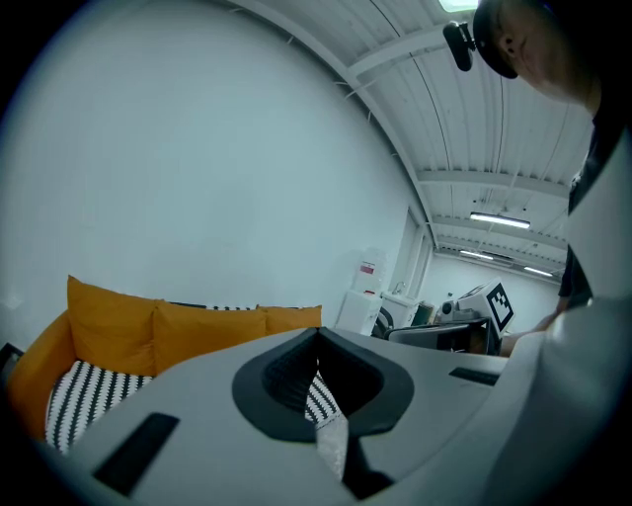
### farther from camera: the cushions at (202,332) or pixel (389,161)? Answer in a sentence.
Of the cushions at (202,332) and pixel (389,161), the more remote from the camera is pixel (389,161).

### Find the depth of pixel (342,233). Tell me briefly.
The range from the camera to pixel (342,233) is 1.33 m.

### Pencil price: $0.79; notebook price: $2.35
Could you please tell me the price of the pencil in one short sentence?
The pencil costs $0.79.

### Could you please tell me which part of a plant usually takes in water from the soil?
The roots

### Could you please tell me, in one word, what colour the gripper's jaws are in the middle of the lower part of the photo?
Black

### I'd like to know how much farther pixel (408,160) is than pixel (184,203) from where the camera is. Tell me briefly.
The extra depth of pixel (408,160) over pixel (184,203) is 1.11 m.

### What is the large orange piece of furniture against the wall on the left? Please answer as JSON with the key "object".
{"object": "sofa"}

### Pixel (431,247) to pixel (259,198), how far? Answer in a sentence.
The vector from pixel (431,247) to pixel (259,198) has a length of 5.92 m.

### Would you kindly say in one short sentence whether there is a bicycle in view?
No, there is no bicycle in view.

